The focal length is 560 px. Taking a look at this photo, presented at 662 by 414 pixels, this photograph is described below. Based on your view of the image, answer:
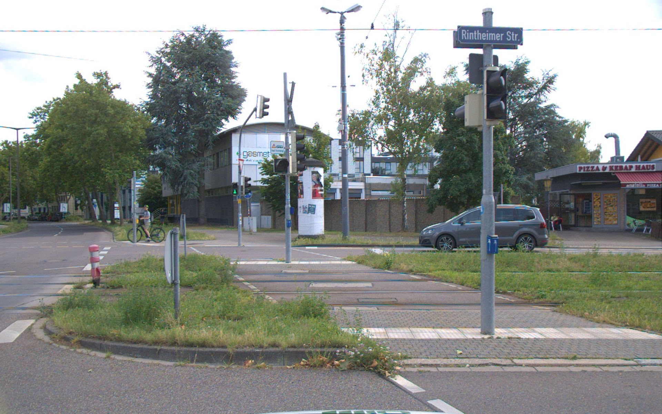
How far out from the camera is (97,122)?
1761 inches

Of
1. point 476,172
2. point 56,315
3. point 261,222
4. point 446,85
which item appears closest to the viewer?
point 56,315

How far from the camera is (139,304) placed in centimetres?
666

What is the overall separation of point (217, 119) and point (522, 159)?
33445mm

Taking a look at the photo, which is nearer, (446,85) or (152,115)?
(446,85)

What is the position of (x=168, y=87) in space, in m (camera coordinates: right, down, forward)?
(-14.82, -9.76, 49.10)

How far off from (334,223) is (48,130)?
4125 centimetres

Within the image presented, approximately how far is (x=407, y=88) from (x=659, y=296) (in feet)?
88.1

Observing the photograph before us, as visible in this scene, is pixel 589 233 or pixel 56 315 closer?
pixel 56 315

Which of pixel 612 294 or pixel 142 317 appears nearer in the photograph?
pixel 142 317

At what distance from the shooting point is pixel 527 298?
951cm

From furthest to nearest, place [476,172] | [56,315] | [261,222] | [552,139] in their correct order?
1. [552,139]
2. [261,222]
3. [476,172]
4. [56,315]

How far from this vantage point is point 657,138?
139ft

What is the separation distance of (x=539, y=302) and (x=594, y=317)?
162cm

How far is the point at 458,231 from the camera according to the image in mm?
20815

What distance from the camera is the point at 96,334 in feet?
20.2

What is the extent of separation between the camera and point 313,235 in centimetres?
3015

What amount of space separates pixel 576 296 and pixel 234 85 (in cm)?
4630

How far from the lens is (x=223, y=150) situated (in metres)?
55.1

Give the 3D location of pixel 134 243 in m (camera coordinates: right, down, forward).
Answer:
(-9.89, 1.85, 27.29)

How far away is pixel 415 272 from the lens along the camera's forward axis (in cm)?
1344

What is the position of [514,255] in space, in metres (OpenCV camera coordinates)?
(4.61, 1.29, 14.39)

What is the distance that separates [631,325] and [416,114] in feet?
97.4
